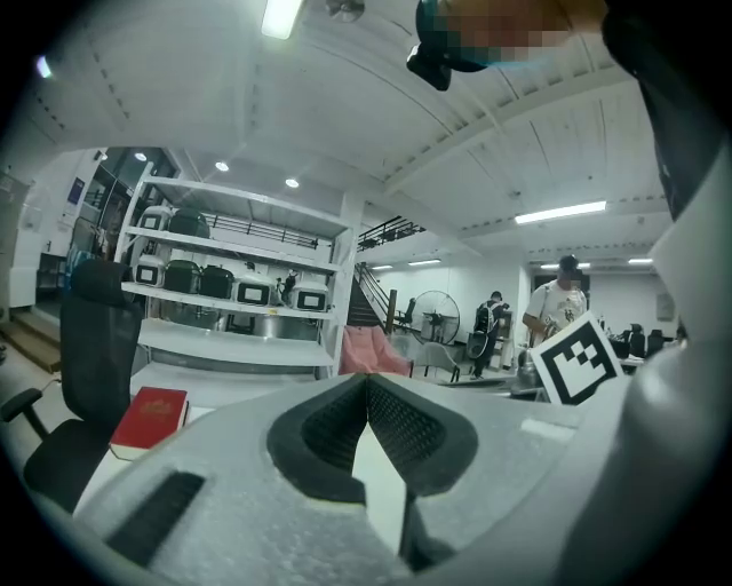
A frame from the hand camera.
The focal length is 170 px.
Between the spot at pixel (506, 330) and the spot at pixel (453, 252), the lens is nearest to the spot at pixel (506, 330).
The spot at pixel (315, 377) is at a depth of 1.95 m.
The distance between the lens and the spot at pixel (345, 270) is 1.59 m.
